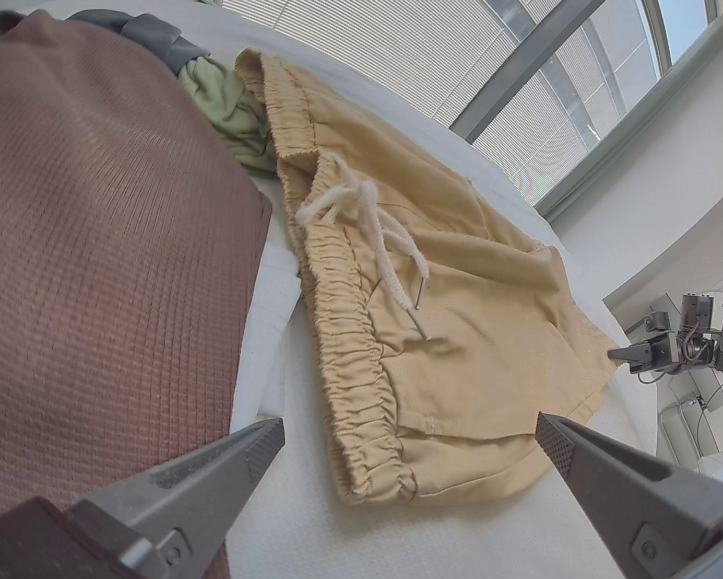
Q1. Is the distance from the camera to the surface at 325,66 greater than the distance to the surface at 463,510? Yes or no?
A1. yes

Q2. Where along the depth axis is the surface at 211,83, counting from the camera?
A2. approximately 15.7 centimetres

Q3. Say the depth of the surface at 553,194.
A3. approximately 162.1 centimetres

Q4. farther from camera: the surface at 165,346 or the surface at 524,106?
A4. the surface at 524,106

Q5. dist the surface at 463,510 to the surface at 165,346?
A5. approximately 14.3 centimetres

